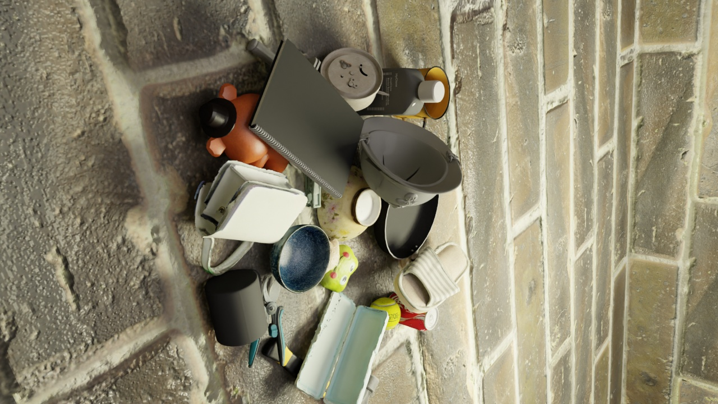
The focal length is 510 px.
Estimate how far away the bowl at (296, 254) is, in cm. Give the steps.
Opposite edges: (300, 224), (300, 292)
Actual size ~ 11.3 cm
Size in the image = 292 - 224 = 68 px
Depth = focal length * actual size / size in the image = 510 * 11.3 / 68 = 84.8 cm
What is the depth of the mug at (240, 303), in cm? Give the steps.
Opposite edges: (229, 270), (243, 345)
Actual size ~ 11.6 cm
Size in the image = sqrt((243 - 229)**2 + (345 - 270)**2) = 76 px
Depth = focal length * actual size / size in the image = 510 * 11.6 / 76 = 77.8 cm
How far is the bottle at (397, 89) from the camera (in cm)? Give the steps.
Opposite edges: (357, 111), (443, 114)
Actual size ~ 15.2 cm
Size in the image = sqrt((443 - 357)**2 + (114 - 111)**2) = 86 px
Depth = focal length * actual size / size in the image = 510 * 15.2 / 86 = 90.1 cm
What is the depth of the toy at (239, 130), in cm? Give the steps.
Opposite edges: (222, 84), (282, 171)
Actual size ~ 15.2 cm
Size in the image = sqrt((282 - 222)**2 + (171 - 84)**2) = 106 px
Depth = focal length * actual size / size in the image = 510 * 15.2 / 106 = 73.1 cm
